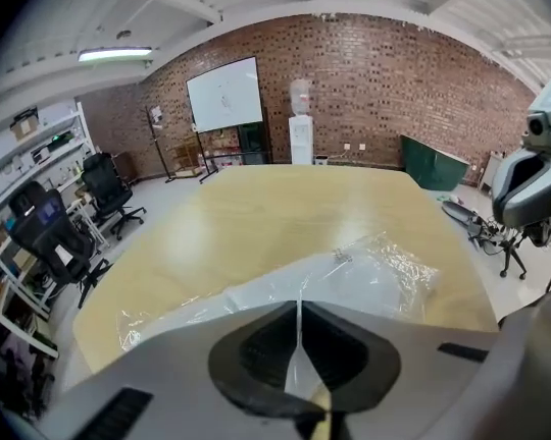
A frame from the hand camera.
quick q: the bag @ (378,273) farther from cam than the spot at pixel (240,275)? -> no
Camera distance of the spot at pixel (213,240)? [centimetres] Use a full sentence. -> Looking through the camera, the spot at pixel (213,240) is about 24.1 cm away.
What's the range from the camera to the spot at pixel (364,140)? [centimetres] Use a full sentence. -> The depth at the spot at pixel (364,140) is 208.3 cm.
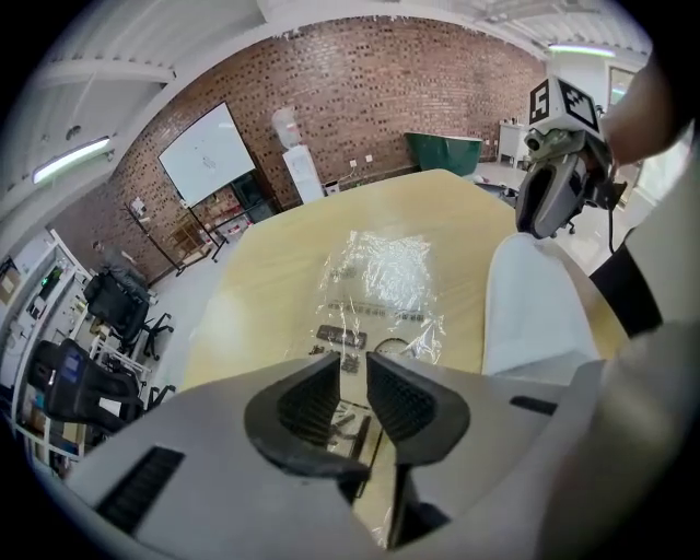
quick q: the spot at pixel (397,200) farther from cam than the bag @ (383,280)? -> yes
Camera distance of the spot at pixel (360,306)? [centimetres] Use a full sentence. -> Looking through the camera, the spot at pixel (360,306) is about 18.1 cm away.
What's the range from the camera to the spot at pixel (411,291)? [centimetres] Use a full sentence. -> The depth at the spot at pixel (411,291) is 17.7 cm.
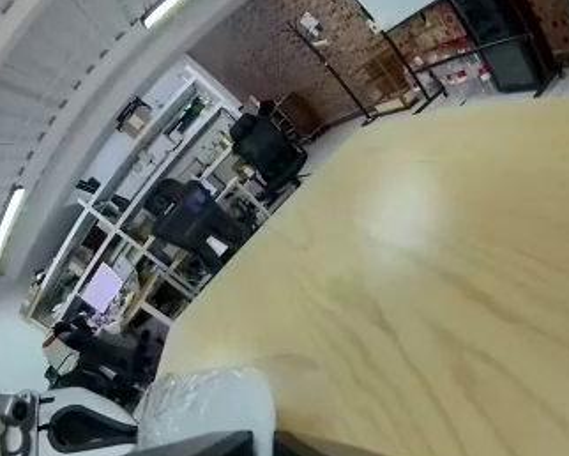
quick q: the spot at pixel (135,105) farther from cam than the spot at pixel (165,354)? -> yes
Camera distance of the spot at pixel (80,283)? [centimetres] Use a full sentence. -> Looking through the camera, the spot at pixel (80,283) is about 282.2 cm away.
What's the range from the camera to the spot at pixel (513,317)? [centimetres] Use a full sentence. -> The depth at the spot at pixel (513,317) is 10.8 cm.
